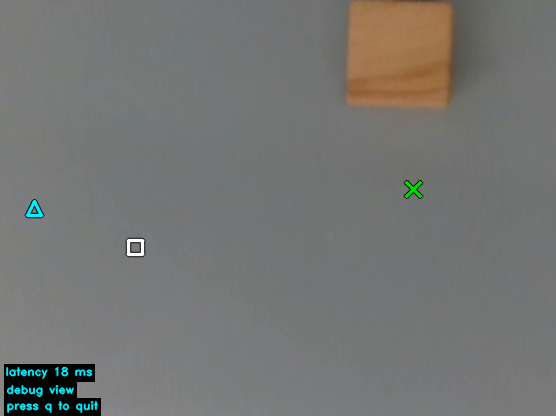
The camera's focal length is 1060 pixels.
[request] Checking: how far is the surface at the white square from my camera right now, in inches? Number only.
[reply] 19.8
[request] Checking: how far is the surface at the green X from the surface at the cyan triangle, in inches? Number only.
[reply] 6.9
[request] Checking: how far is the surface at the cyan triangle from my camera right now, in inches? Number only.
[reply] 19.8
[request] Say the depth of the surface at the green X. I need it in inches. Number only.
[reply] 19.4
